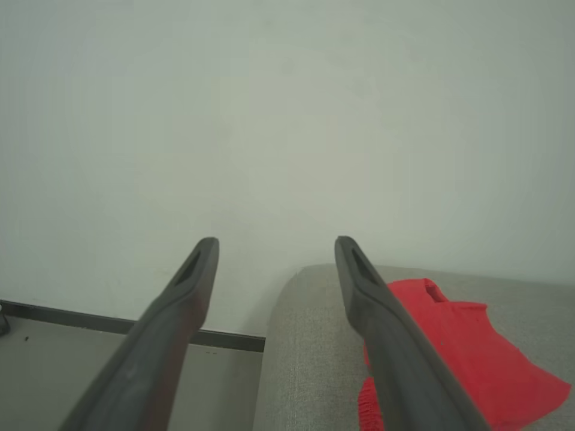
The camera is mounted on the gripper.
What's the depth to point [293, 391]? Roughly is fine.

0.30 metres

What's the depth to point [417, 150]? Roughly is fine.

0.47 metres

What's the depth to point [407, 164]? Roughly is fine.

0.48 metres

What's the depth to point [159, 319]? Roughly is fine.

0.07 metres

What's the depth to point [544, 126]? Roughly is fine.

0.42 metres

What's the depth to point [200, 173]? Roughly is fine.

0.52 metres

